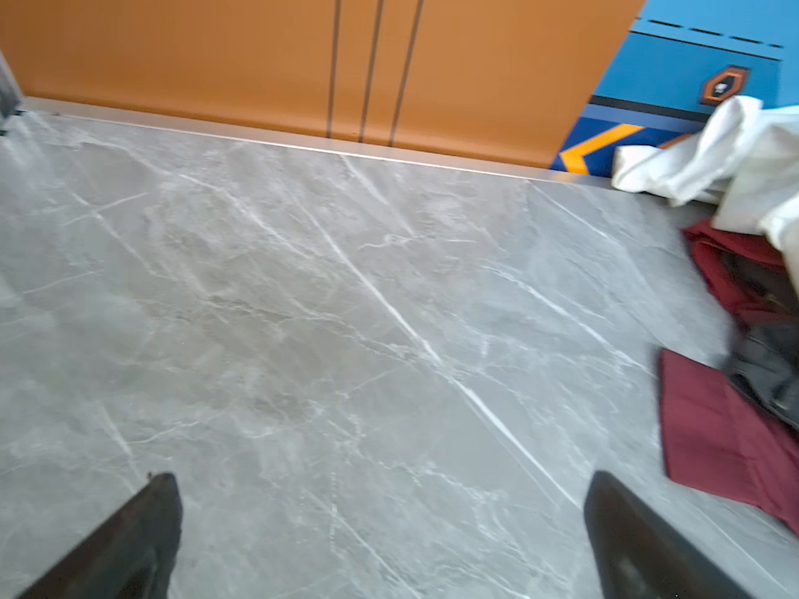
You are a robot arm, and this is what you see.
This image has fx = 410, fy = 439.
Query: Would the gripper still be short of the dark grey garment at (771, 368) after advancing 39 cm in the direction it points?
A) Yes
B) No
Result: B)
Query: Looking at the image, how far left or right of the fingertips is the dark grey garment?
A) right: 33.2 cm
B) left: 33.2 cm
Result: A)
